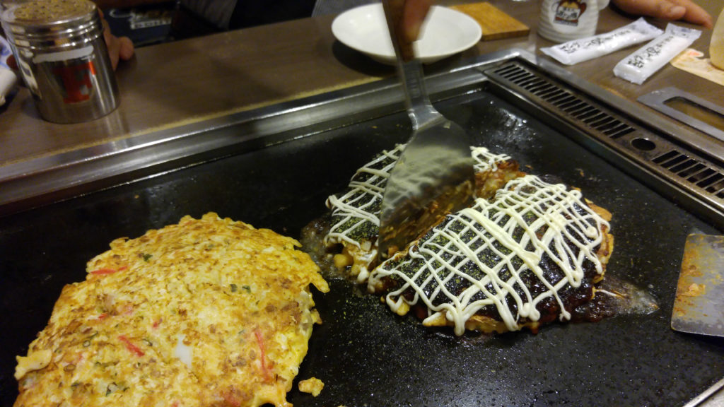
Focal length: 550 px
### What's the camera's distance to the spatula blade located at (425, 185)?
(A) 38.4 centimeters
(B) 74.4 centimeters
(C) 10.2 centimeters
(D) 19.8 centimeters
A

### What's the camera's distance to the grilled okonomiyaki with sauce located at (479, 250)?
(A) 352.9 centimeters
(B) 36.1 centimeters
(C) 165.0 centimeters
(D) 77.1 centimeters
B

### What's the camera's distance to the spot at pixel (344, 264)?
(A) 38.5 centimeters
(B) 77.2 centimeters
A

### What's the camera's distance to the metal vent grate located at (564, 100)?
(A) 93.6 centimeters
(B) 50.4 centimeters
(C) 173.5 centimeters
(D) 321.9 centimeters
B

